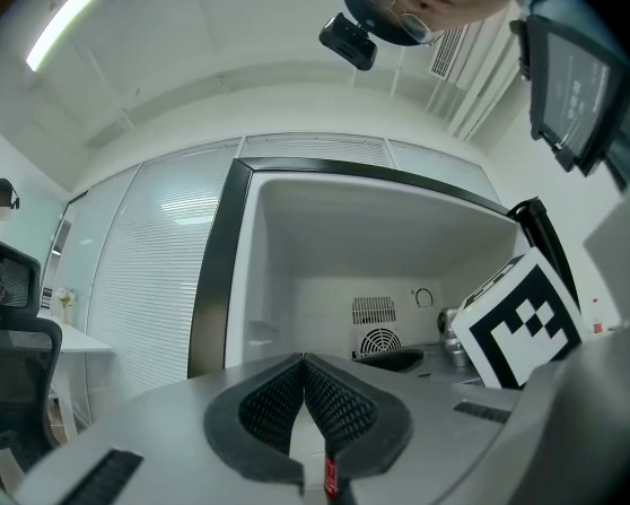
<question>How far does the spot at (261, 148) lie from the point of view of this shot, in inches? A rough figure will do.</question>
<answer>43 in.</answer>
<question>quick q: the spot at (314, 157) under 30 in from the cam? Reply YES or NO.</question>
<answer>NO.</answer>
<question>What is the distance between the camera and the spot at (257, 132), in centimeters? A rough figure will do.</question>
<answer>117 cm.</answer>
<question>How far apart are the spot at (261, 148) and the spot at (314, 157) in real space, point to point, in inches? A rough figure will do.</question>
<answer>15 in.</answer>
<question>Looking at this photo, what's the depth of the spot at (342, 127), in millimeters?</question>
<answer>1211 mm.</answer>
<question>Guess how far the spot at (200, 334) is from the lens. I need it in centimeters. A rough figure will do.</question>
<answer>8 cm.</answer>
